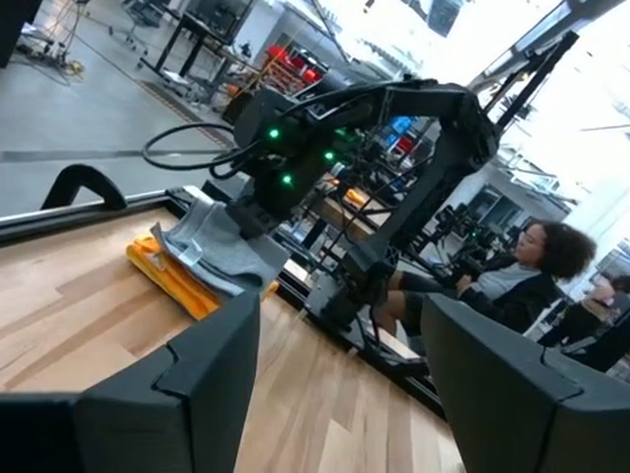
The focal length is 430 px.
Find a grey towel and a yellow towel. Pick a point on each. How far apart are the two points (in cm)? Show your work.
Grey towel: pixel (235, 263), depth ≈ 58.6 cm
Yellow towel: pixel (151, 260), depth ≈ 53.7 cm
Gap across the image ≈ 9.8 cm
Depth gap = 58.6 - 53.7 = 4.9 cm
Distance = √(gap across the image² + depth gap²) = √(9.8² + 4.9²) = 11.0 cm
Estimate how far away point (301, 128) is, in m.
0.511
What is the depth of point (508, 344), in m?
0.075
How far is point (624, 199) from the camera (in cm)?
423.6
